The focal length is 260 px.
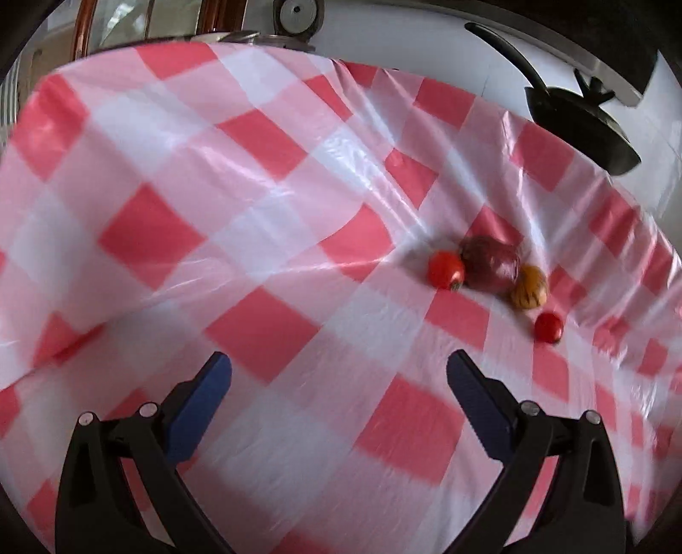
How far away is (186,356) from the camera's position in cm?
13.5

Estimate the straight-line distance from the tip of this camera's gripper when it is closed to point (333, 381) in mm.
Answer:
29

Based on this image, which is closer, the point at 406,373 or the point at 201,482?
the point at 201,482

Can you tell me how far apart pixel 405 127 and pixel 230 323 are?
0.25 metres

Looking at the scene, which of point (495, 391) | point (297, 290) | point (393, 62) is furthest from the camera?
point (393, 62)

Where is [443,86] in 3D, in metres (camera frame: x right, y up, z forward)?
(0.103, 0.194, 0.195)

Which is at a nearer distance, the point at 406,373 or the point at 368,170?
the point at 406,373

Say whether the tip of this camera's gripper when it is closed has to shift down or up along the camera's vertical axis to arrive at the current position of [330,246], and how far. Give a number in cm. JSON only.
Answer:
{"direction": "up", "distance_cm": 6.1}

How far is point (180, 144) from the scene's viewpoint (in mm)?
112

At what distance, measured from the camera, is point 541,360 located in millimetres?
183

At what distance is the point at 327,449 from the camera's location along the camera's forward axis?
116 mm

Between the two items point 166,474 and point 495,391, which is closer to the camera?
point 166,474

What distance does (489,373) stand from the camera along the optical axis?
16.7 cm

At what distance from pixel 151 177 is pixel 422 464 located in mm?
219

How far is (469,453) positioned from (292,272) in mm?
180

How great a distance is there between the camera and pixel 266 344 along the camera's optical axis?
0.507 ft

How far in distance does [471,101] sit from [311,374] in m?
0.27

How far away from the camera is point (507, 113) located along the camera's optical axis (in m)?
0.17

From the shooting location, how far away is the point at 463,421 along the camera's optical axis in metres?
0.14

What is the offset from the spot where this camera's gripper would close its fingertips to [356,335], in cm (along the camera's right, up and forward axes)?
(1.1, -0.2, 4.3)

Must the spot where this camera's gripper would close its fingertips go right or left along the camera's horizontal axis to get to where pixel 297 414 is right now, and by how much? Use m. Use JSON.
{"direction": "left", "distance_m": 0.023}

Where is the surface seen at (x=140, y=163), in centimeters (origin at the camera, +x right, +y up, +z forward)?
(-11.0, 6.5, 10.3)

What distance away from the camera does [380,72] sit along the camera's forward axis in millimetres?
220

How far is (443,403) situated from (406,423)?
0.100ft

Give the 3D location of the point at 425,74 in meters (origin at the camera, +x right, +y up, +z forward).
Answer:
(0.270, 0.654, 0.610)

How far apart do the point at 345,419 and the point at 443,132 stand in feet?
0.86

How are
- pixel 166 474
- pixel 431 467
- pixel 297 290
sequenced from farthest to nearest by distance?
pixel 297 290, pixel 431 467, pixel 166 474
